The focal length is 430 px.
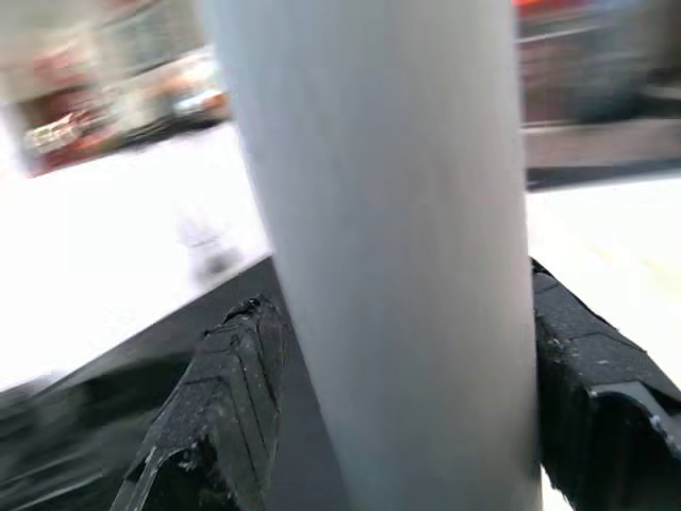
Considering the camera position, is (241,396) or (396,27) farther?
(241,396)

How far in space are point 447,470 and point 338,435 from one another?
1.7 cm

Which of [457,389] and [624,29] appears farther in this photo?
[624,29]

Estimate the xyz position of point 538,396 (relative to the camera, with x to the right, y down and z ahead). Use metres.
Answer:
(0.031, 0.023, 0.067)

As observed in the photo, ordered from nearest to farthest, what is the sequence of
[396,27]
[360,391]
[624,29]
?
1. [396,27]
2. [360,391]
3. [624,29]

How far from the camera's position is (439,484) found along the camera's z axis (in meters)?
0.064

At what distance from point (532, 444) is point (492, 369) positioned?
0.069 ft

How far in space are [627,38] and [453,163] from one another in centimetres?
100.9

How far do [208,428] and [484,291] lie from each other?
42 millimetres

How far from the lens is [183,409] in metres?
0.063

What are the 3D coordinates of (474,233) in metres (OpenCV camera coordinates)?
(0.016, -0.002, 0.051)

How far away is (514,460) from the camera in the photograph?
65 millimetres

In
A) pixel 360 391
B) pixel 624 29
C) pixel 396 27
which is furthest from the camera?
pixel 624 29

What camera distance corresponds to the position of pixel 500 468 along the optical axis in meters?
0.064

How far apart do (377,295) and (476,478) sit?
33 mm

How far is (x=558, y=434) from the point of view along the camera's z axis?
0.066 metres

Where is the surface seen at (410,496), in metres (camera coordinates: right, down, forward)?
(0.011, 0.038, 0.066)

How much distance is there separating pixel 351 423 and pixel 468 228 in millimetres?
34

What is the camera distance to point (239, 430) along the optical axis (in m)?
0.068

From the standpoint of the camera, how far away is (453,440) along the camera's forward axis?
60 mm

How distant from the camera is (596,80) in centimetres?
84.4

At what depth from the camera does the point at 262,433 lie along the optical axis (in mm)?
77

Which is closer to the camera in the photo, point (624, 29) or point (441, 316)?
point (441, 316)
